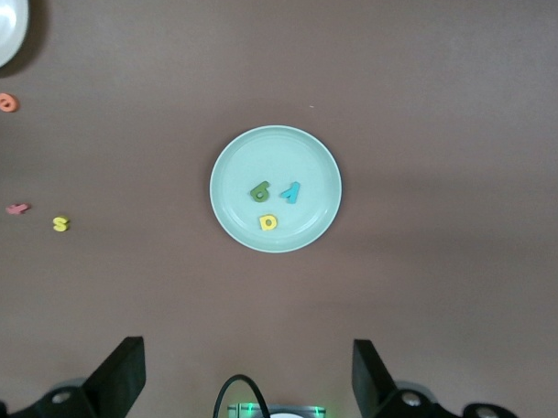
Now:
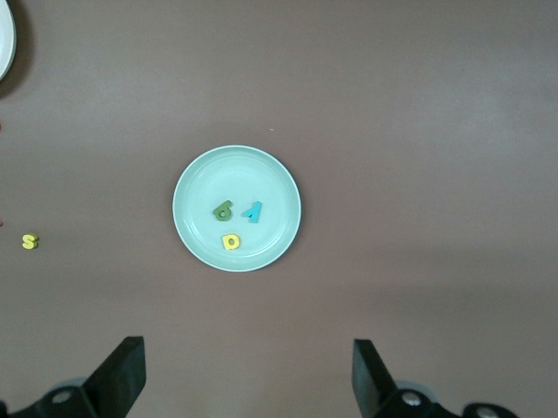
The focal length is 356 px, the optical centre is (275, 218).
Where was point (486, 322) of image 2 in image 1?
[514, 295]
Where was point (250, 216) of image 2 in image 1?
[288, 197]
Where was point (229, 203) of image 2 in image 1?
[266, 184]
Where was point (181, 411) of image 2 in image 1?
[219, 378]
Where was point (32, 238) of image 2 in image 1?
[63, 220]
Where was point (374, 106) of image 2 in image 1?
[421, 81]
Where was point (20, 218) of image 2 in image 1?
[49, 200]
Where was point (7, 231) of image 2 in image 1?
[37, 214]
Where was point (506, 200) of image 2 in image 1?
[547, 179]
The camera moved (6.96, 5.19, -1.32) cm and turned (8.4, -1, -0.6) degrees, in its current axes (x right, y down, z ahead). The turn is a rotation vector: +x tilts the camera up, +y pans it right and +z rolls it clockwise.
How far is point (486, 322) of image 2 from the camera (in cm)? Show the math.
In image 1: (514, 295)
Lens distortion: small
With the camera's turn undone = (514, 295) rotated by (-8.4, 1, 0.6) degrees = (533, 356)
Shift in x = 533 − 486 = 47 px
Pixels from centre = 533 − 275 = 258 px
Depth = (focal length × move right − pixels from centre × move ahead) / shift = (356 × 6.96 − 258 × (-1.32)) / 47 = (2477.76 − (-340.56)) / 47 = 2818.32 / 47 = 60.0 cm
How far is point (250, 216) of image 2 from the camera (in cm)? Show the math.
In image 1: (288, 197)
Lens distortion: small
With the camera's turn undone = (288, 197) rotated by (-8.4, 1, 0.6) degrees = (294, 249)
Shift in x = 294 − 250 = 44 px
Pixels from centre = 294 − 275 = 19 px
Depth = (focal length × move right − pixels from centre × move ahead) / shift = (356 × 6.96 − 19 × (-1.32)) / 44 = (2477.76 − (-25.08)) / 44 = 2502.84 / 44 = 56.9 cm
